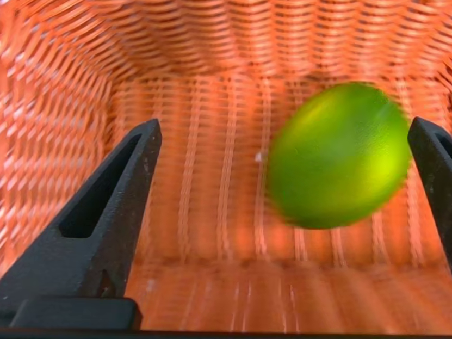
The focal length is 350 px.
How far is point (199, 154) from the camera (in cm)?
23.5
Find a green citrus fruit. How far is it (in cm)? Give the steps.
Pixel: (338, 164)
Endpoints: (283, 214), (394, 103)
Span in the image = √((394 - 283)² + (214 - 103)²) = 157 px
Physical span ≈ 9.0 cm
Depth = focal length · physical span / span in the image = 350 · 9.0 / 157 = 20.1 cm
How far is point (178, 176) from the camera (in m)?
0.232
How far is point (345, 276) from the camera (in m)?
0.203
